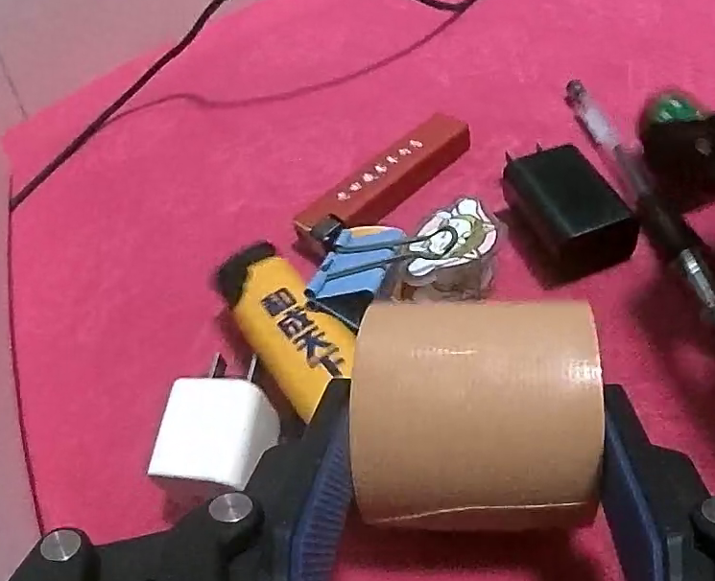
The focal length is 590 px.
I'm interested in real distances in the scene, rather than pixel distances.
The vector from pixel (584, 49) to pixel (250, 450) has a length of 0.256 m.
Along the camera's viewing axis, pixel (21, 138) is 0.339 m out.
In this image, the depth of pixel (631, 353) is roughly 0.155 m.
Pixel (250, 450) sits 0.141 m from the camera.
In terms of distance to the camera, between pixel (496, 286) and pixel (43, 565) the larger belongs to pixel (496, 286).
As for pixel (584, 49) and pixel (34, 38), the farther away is pixel (34, 38).
